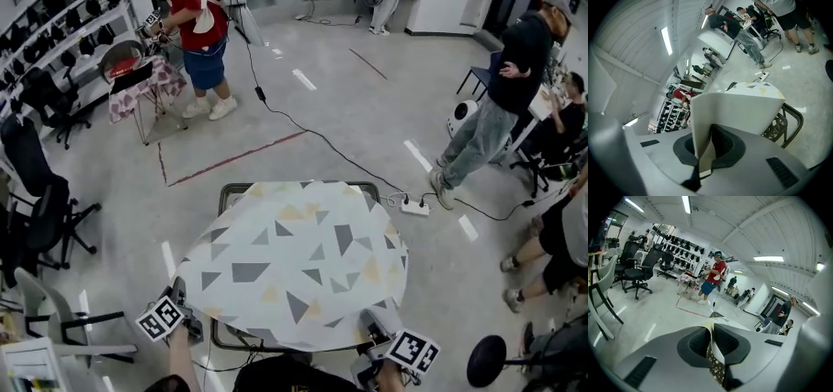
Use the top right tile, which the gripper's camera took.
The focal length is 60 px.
Compute the depth of the point at (763, 77) in camera coordinates. I need it in m. Answer in JSON. Answer: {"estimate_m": 0.88}
How much farther than the point at (680, 94) is the point at (687, 47) from the camera, in m? Answer in JSON. Answer: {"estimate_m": 1.69}
Check: the point at (670, 66) nearer than 1.4 metres to camera? Answer in JSON. Answer: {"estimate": false}
What's the range from the camera to the point at (657, 91), in m? Answer in JSON. Answer: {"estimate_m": 2.69}
Tell me if the point at (682, 125) is beyond 1.5 metres from the camera. Answer in JSON. Answer: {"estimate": true}
Please tell me the depth of the point at (684, 100) as seen from the camera. I need it in m. Answer in JSON. Answer: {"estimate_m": 1.57}
Calculate the distance from the point at (684, 100) to the point at (687, 47). I need it in m. Answer in JSON. Answer: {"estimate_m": 4.02}
How far are the point at (680, 94) and the point at (682, 125) from each other, in m? Answer in JSON. Answer: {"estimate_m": 2.12}
